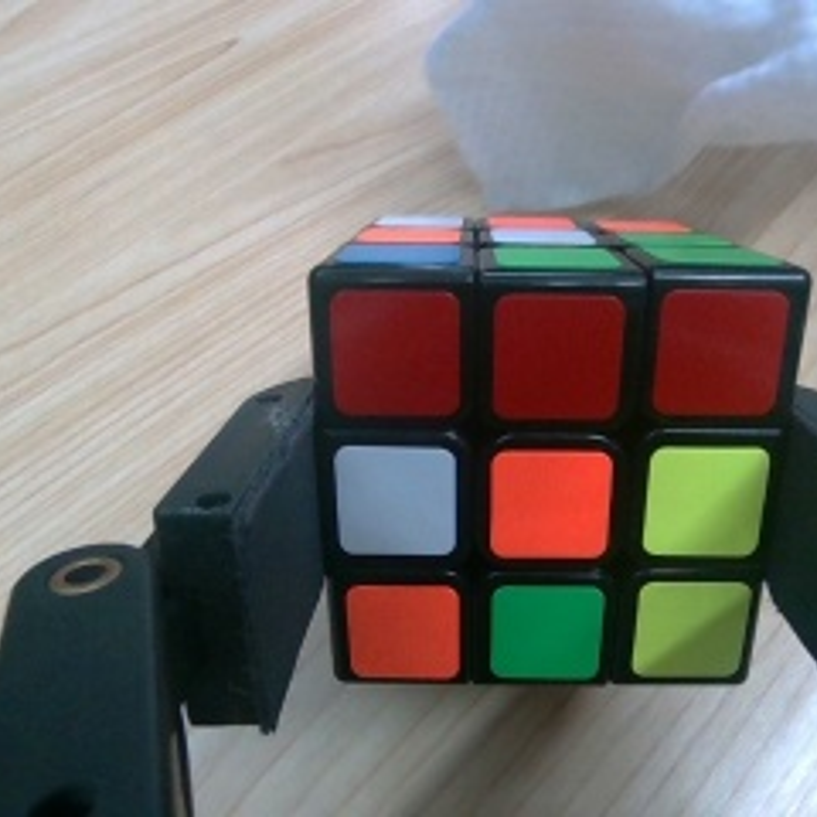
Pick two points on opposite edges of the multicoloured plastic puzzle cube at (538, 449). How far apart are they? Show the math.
Actual size ≈ 5.2 cm
Edges: (318, 449), (777, 449)
Size in the image = 777 − 318 = 459 px
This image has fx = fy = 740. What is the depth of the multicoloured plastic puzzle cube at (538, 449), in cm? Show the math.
Depth = focal length × actual size ÷ size in the image = 740 × 5.2 ÷ 459 = 8.4 cm
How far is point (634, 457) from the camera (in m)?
0.082
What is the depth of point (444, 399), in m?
0.081
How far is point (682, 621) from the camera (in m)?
0.088
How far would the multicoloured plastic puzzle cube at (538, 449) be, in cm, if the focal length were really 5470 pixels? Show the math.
Depth = focal length × actual size ÷ size in the image = 5470 × 5.2 ÷ 459 = 62.0 cm
